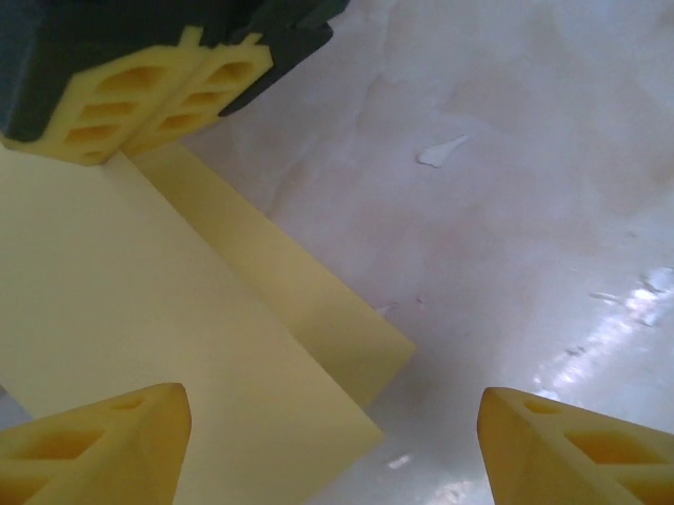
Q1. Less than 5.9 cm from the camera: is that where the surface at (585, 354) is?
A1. No.

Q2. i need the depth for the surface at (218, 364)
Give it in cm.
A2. ~10.2 cm.

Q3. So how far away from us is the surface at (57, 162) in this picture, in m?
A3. ~0.104 m.

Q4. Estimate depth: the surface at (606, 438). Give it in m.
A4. ~0.071 m.

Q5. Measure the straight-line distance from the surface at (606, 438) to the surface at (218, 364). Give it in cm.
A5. ~8.2 cm.

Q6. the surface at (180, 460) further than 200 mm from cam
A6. No.

